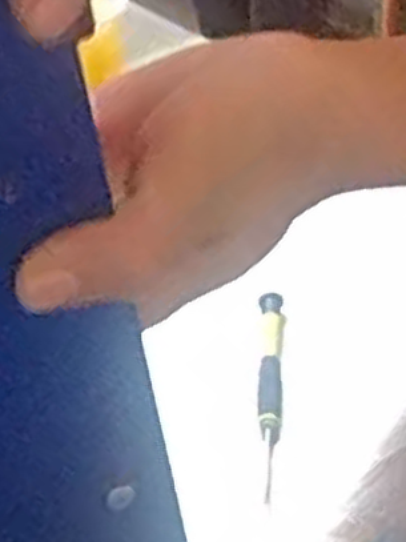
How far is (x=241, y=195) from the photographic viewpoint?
26.9cm

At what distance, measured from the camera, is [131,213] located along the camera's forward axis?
0.800ft

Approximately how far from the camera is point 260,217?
10.69 inches

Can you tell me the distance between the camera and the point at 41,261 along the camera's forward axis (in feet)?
0.760

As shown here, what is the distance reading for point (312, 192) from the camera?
281 mm

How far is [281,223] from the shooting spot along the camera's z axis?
0.898ft

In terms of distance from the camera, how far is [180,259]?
256 mm

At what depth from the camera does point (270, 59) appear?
0.936 feet

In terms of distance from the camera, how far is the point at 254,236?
0.887ft
